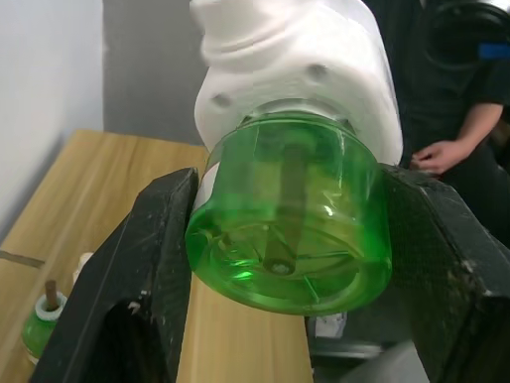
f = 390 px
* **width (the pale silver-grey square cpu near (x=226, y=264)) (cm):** No pale silver-grey square cpu in view.
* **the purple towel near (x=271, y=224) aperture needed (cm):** Not in frame.
